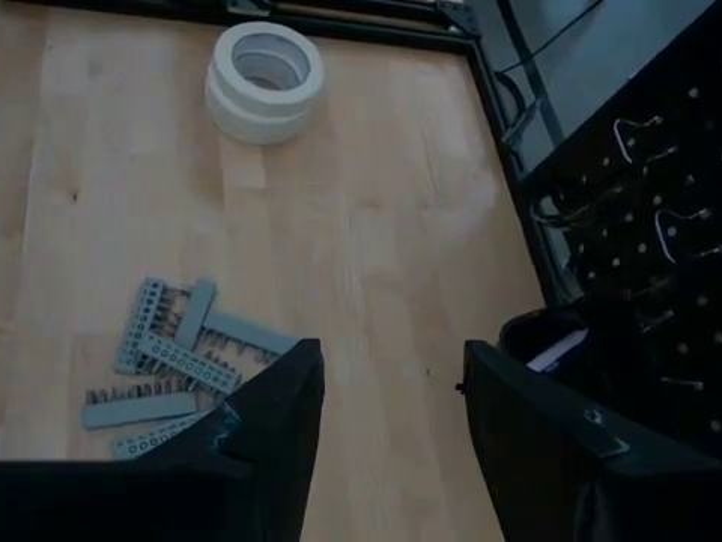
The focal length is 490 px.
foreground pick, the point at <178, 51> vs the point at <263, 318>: the point at <263, 318>
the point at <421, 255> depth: 0.530 meters
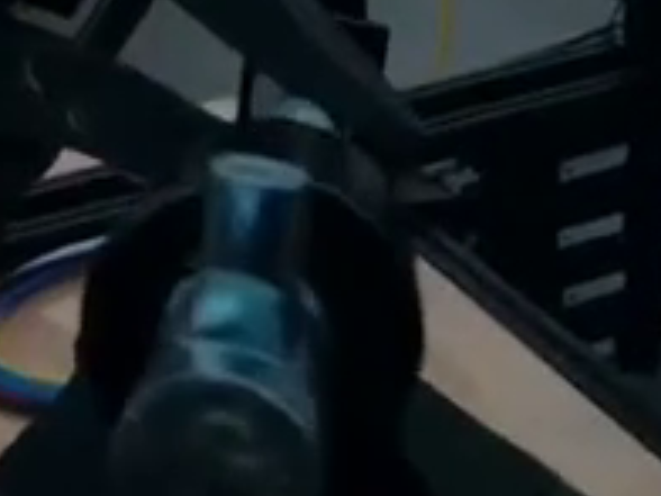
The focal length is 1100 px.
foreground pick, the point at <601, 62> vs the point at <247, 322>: the point at <247, 322>
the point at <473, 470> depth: 0.080 meters
